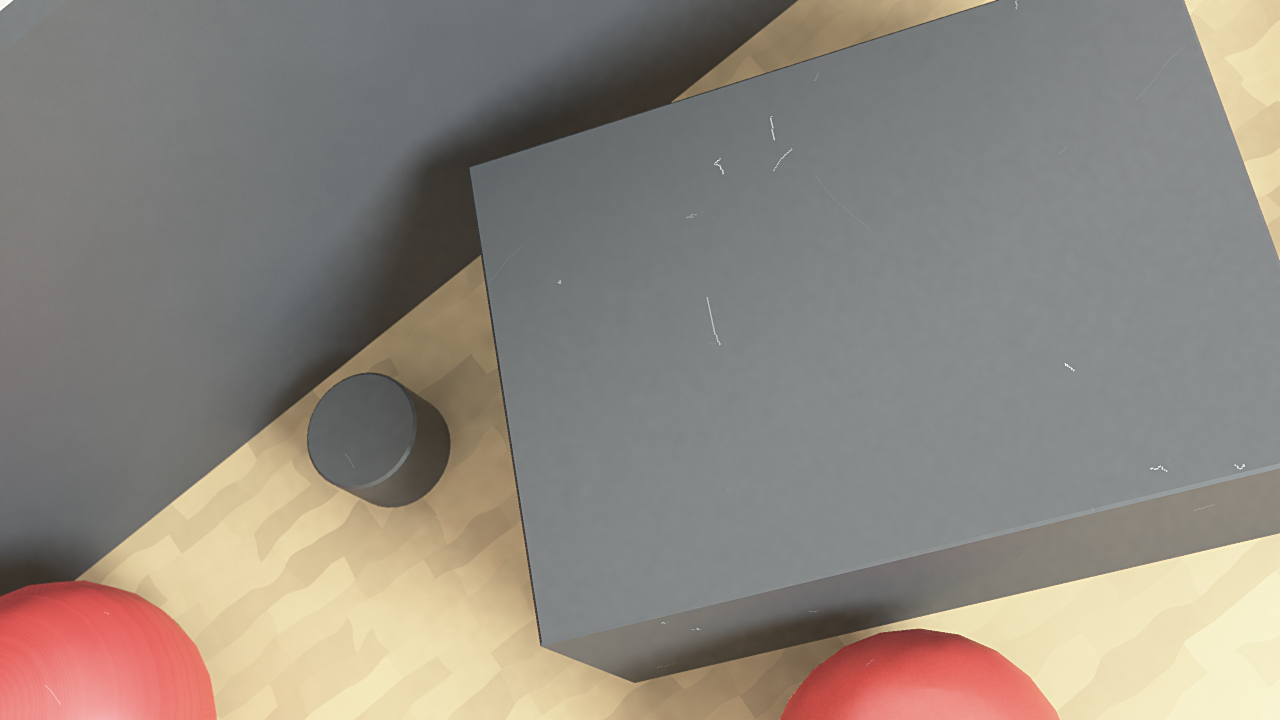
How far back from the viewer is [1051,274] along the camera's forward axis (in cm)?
32.5

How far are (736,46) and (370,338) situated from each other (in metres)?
0.138

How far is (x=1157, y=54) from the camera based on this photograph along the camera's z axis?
33.3 centimetres

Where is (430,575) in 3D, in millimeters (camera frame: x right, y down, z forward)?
(-58, 60, 425)

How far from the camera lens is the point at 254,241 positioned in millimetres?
387

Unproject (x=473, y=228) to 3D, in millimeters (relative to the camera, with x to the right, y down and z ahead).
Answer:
(-48, -38, 439)

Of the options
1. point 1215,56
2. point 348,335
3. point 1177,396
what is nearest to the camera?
point 1177,396

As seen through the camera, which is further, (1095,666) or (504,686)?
(504,686)

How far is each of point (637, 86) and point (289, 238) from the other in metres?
0.108

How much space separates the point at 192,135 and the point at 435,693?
0.163m

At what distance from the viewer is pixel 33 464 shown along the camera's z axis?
1.325ft

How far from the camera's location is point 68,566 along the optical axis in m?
0.450

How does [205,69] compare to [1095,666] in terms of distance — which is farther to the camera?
[1095,666]

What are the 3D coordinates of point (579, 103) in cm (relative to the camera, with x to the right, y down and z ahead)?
(-1.7, -7.1, 42.3)

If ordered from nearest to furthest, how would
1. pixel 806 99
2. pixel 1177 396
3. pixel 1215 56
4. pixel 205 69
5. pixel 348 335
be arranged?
pixel 1177 396, pixel 205 69, pixel 806 99, pixel 1215 56, pixel 348 335

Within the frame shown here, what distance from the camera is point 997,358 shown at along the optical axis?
0.323m

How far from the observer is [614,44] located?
1.351 ft

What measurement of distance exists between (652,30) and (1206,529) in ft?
0.634

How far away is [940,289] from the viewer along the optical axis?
33.1 centimetres

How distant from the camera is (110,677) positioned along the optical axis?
37.6 cm

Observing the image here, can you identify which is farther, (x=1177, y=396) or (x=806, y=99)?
(x=806, y=99)

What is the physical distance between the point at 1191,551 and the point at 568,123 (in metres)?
0.199

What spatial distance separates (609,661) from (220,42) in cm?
16.7
